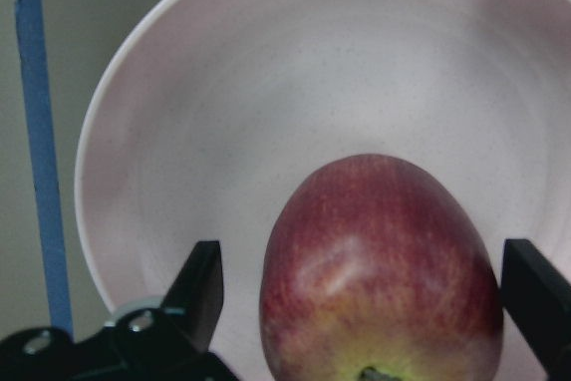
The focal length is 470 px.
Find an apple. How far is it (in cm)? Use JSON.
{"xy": [380, 286], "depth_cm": 11.2}
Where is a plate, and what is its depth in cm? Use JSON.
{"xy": [417, 42], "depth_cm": 15.6}
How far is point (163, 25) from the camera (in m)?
0.138
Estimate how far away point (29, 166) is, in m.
0.182
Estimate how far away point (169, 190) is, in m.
0.174
